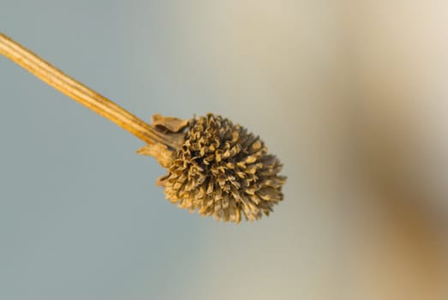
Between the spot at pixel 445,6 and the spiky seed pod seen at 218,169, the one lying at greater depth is the spot at pixel 445,6.
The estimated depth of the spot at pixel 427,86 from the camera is 112 mm.
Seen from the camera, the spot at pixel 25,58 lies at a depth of 84 mm.
